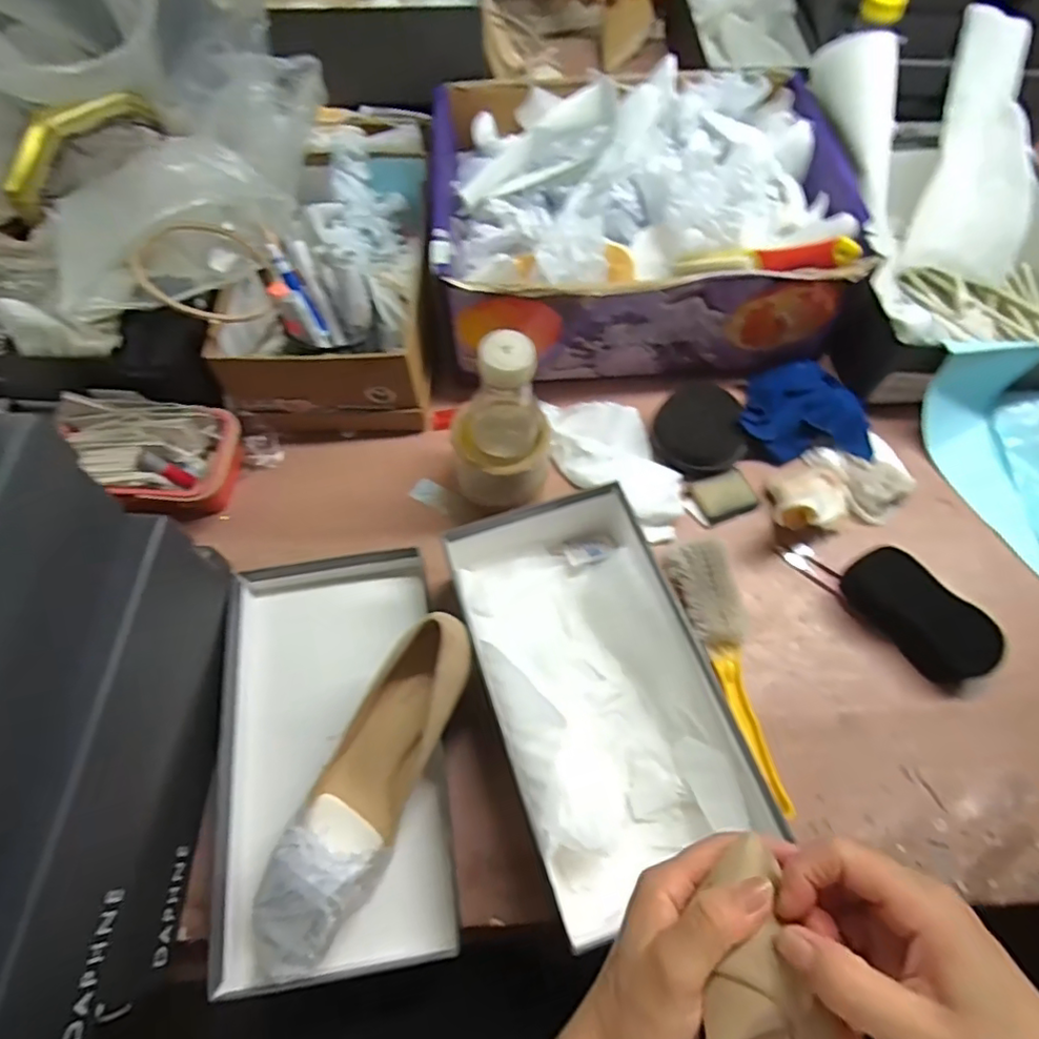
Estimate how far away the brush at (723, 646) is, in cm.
52.5
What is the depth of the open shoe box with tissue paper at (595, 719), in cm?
48.5
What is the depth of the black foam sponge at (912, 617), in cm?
54.4
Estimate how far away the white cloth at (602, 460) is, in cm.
61.9
